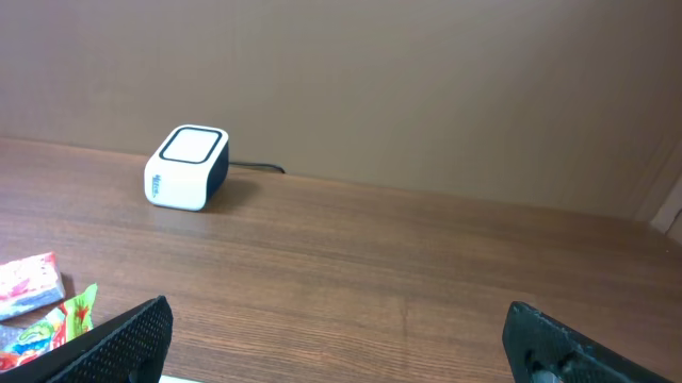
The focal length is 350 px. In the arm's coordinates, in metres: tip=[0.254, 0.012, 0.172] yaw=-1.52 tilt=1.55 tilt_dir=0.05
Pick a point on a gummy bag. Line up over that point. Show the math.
Gummy bag: pixel (65, 323)
Spot straight below the gripper: below the picture
Gap right in the picture ≈ -0.194 m
Gap up in the picture ≈ 0.120 m
Picture right, in the arm's axes = (cos(yaw), sin(yaw)) = (cos(-1.52), sin(-1.52)) = (0.051, -0.999)
Picture up, in the arm's axes = (-sin(yaw), cos(yaw)) = (0.999, 0.051)
Move = gap right * picture right + gap up * picture up = -0.194 * (0.051, -0.999) + 0.120 * (0.999, 0.051) = (0.110, 0.200) m
New position = tip + move = (0.254, 0.012) + (0.110, 0.200) = (0.364, 0.212) m
Distance to move = sqrt(0.110^2 + 0.200^2) = 0.228 m
Lined up to begin with (within 0.02 m)? 0.228 >= 0.02, so no
